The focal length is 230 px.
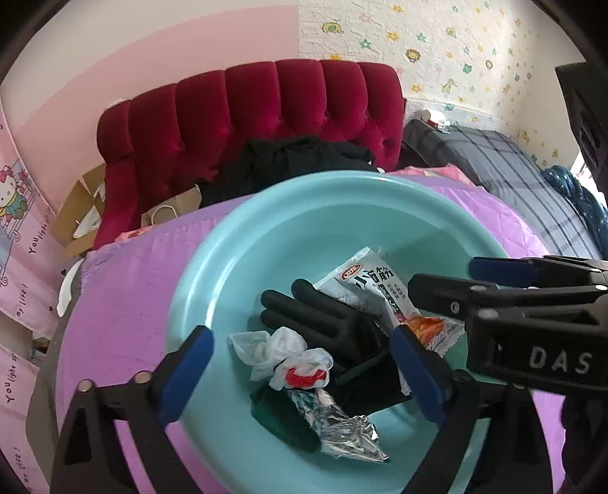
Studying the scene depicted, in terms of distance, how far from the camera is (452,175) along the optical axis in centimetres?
39.1

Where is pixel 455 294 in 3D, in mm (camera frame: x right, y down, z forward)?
(71, 14, 89)

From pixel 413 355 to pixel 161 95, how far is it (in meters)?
0.942

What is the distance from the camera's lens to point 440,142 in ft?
2.750

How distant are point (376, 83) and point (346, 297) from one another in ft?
3.078

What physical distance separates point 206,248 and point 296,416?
0.140 meters

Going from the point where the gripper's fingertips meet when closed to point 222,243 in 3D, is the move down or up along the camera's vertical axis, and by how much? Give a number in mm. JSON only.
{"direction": "up", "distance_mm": 48}

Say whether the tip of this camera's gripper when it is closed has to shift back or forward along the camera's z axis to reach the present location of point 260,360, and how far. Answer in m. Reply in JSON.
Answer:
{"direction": "forward", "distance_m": 0.024}

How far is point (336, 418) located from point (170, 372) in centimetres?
11.6

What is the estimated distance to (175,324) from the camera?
12.0 cm

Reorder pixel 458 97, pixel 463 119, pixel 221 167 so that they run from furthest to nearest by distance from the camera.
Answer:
pixel 463 119 → pixel 458 97 → pixel 221 167

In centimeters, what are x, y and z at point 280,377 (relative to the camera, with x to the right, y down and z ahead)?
(-1.3, 7.6, 14.3)

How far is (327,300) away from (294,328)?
0.125ft

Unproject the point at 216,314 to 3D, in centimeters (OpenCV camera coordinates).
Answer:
(-5.7, 3.6, 15.1)

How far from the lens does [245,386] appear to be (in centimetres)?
15.5

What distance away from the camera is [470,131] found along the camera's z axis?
3.174ft

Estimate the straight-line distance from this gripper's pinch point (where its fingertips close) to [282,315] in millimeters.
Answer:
63

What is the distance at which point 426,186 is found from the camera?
333mm

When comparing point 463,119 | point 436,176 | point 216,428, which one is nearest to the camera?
point 216,428

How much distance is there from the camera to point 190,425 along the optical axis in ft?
0.289

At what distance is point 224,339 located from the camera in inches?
6.03

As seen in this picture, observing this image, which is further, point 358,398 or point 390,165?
point 390,165

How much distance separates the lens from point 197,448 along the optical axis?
81mm

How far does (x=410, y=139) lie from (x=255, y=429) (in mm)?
1285

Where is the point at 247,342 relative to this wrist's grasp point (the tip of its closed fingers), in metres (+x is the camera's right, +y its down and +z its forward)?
(-0.038, 0.024, 0.033)

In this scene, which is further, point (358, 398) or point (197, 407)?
point (358, 398)

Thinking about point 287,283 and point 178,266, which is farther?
point 178,266
